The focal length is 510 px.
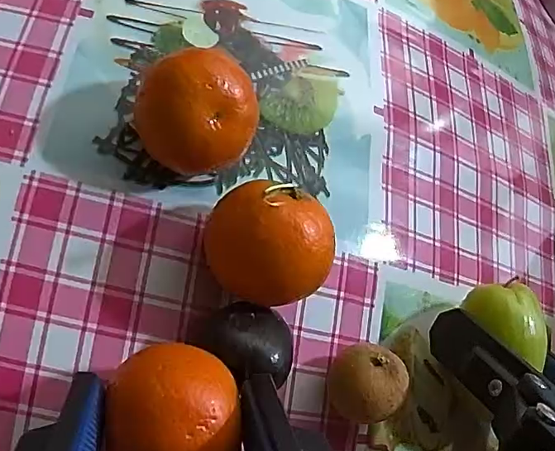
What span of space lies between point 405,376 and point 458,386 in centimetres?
5.2

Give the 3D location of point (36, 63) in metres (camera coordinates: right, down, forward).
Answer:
(-0.074, -0.053, 0.142)

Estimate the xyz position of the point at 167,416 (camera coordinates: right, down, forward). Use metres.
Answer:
(-0.022, 0.039, 0.097)

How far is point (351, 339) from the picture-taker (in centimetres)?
16.8

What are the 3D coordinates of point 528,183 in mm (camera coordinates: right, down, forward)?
(130, -22, 238)

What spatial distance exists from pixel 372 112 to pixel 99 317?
0.129 meters

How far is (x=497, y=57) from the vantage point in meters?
0.257

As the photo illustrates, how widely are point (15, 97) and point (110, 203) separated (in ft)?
0.148

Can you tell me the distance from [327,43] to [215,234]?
0.107 m

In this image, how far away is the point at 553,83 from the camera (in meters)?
0.284

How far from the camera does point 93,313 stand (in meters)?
0.131

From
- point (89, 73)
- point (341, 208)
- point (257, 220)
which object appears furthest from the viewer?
point (341, 208)

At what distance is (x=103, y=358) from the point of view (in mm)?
130

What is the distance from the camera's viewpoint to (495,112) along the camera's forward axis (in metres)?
0.241

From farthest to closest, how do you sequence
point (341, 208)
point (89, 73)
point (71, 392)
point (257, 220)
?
1. point (341, 208)
2. point (89, 73)
3. point (257, 220)
4. point (71, 392)

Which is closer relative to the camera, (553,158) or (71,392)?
(71,392)

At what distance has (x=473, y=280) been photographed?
0.661 feet

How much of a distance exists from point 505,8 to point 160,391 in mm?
305

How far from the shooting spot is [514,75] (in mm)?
261

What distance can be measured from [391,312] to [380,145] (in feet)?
0.209

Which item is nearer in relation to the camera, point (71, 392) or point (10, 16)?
point (71, 392)

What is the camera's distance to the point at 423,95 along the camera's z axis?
21.5 centimetres

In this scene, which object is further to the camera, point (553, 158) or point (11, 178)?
point (553, 158)
